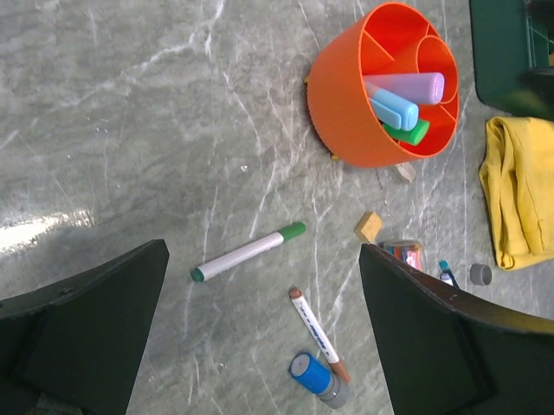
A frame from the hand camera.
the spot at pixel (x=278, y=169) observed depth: 34.5 centimeters
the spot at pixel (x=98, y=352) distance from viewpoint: 9.4 centimeters
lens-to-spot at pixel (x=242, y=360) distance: 30.9 centimeters
